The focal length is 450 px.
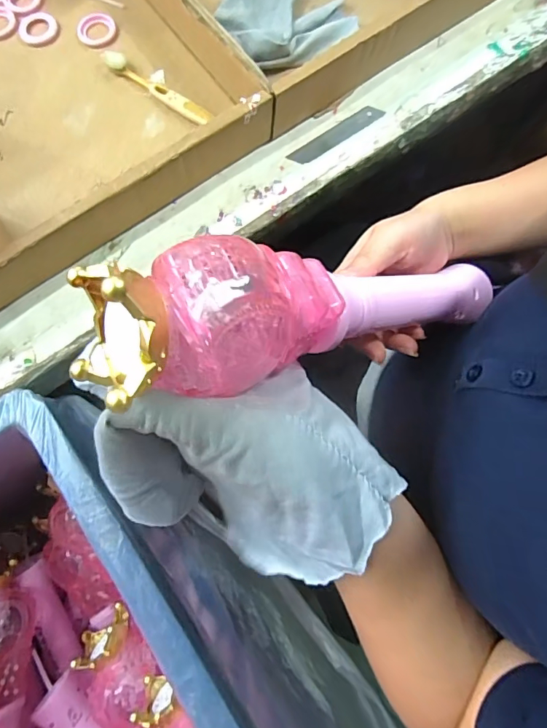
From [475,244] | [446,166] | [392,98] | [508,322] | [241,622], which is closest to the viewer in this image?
[508,322]

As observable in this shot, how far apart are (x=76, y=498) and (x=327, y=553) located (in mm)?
187

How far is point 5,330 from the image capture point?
358 mm

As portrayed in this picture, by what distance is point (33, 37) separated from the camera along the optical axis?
397 mm

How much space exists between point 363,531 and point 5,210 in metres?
0.382

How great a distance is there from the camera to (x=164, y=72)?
15.77 inches

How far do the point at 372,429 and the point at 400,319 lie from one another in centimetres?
13.5

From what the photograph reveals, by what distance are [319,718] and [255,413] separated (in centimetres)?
46.8

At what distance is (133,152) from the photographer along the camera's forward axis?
1.270 feet

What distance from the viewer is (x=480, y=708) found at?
261 millimetres

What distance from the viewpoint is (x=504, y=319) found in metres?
0.298

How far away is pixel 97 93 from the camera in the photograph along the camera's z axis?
0.394 meters

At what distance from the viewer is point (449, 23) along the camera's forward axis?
423 mm

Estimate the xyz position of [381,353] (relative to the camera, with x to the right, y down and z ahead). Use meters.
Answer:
(0.073, -0.009, 0.317)

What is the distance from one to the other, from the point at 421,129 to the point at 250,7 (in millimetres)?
205

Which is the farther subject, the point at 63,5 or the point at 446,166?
the point at 446,166

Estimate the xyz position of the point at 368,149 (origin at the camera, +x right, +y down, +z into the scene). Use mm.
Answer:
(86, -199, 404)

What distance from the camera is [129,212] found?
0.360 metres

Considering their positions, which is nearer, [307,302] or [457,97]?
[307,302]

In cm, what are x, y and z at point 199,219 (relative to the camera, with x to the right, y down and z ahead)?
(-6.7, -12.9, 38.2)

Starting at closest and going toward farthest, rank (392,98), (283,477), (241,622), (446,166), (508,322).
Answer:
1. (283,477)
2. (508,322)
3. (392,98)
4. (241,622)
5. (446,166)

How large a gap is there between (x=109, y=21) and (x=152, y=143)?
147mm

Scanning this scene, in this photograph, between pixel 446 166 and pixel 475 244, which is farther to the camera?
pixel 446 166
